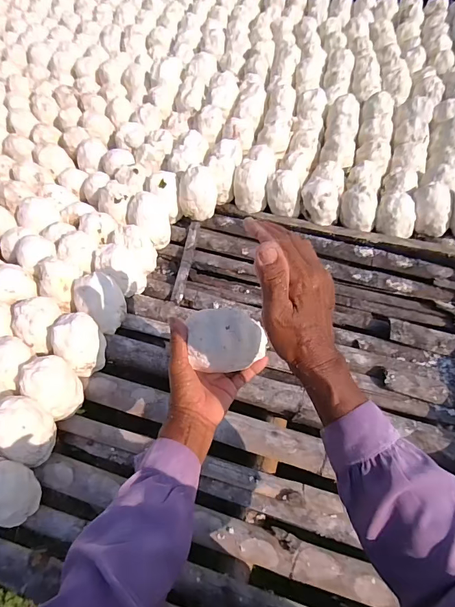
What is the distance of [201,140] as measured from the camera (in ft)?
3.012

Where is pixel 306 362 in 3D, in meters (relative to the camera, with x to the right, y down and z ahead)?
(0.070, 0.054, 0.338)

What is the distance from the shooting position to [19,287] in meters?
0.675

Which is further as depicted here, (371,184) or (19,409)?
(371,184)

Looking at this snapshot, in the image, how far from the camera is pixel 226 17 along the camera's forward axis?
1.287 meters

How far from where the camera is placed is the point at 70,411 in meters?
0.578

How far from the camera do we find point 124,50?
116.5cm

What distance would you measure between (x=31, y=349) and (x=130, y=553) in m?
0.415

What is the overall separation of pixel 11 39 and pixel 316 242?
106.9 centimetres

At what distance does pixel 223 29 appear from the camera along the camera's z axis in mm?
1233

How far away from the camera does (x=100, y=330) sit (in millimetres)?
654

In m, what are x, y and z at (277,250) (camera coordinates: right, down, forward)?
(0.040, -0.042, 0.318)

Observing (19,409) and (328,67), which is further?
(328,67)

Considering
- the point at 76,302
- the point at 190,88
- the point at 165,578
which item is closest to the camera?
the point at 165,578

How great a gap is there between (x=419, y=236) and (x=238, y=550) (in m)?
0.716

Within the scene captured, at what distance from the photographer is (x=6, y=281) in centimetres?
66.1

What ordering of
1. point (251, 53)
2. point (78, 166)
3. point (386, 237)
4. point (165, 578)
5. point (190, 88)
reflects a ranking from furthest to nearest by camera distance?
1. point (251, 53)
2. point (190, 88)
3. point (78, 166)
4. point (386, 237)
5. point (165, 578)

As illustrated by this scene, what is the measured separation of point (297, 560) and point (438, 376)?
0.382m

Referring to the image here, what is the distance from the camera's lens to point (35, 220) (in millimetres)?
774

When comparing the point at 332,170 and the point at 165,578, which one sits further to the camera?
the point at 332,170

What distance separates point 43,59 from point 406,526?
4.406ft

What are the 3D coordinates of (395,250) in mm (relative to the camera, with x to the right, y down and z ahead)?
(351, -108, 823)

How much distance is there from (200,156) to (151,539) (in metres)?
0.803
